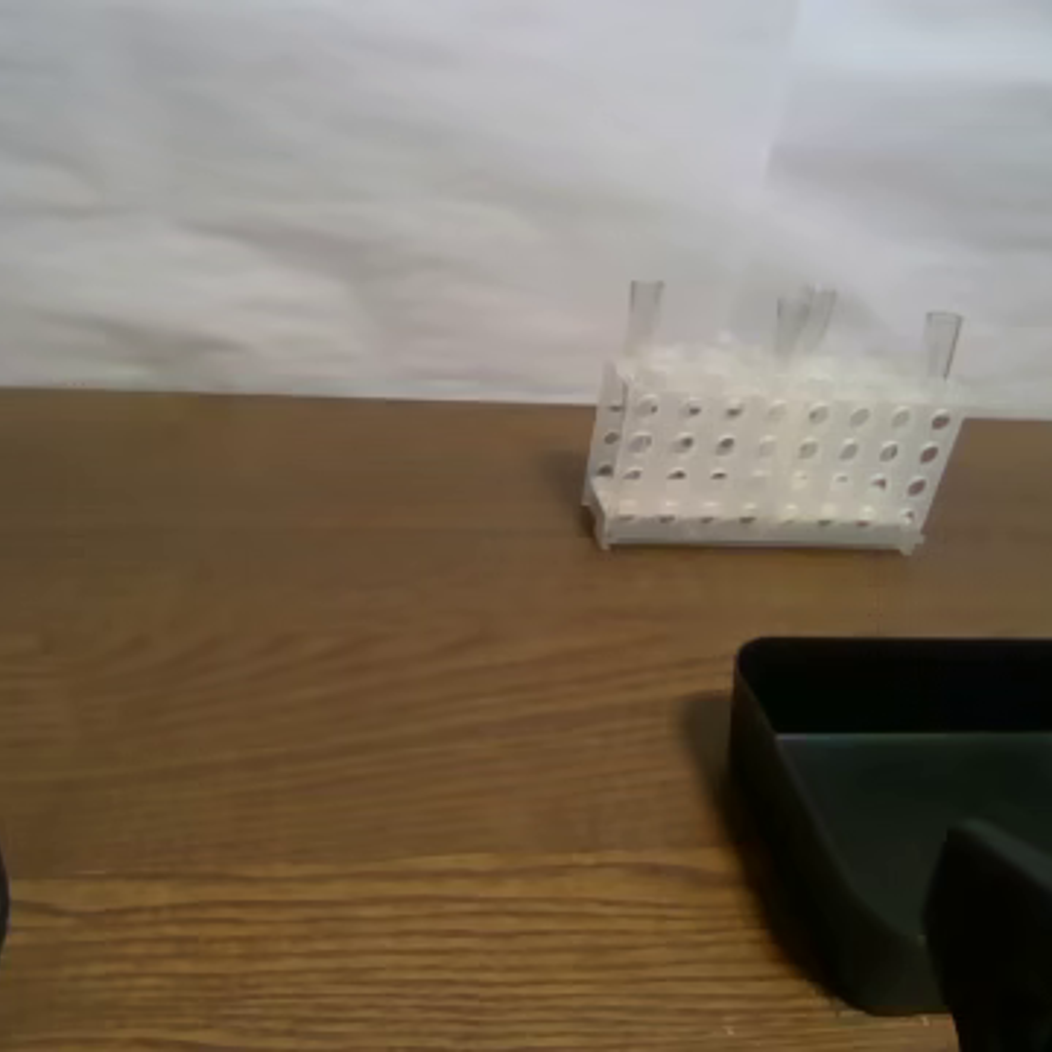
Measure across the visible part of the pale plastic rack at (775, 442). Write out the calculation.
Real span ≈ 18.3 cm
Edge pixels: (597, 415), (959, 427)
Apparent span = √((959 - 597)² + (427 - 415)²) = 362 px
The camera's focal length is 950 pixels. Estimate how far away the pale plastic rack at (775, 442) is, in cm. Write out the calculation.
Depth = focal length · real span / apparent span = 950 · 18.3 / 362 = 48.0 cm
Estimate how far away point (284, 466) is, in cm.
53.9
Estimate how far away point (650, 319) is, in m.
0.609
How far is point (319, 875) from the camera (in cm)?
30.2
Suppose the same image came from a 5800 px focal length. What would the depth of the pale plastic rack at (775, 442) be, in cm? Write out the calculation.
Depth = focal length · real span / apparent span = 5800 · 18.3 / 362 = 293.2 cm
